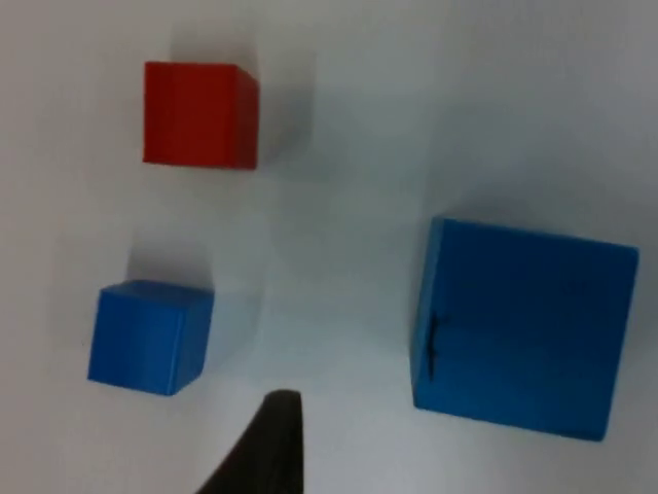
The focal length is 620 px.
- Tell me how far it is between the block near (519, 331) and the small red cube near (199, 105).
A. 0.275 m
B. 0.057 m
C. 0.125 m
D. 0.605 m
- C
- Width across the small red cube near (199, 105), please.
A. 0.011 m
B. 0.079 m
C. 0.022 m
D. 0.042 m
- D
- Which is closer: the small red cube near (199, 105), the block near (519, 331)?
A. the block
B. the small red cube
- A
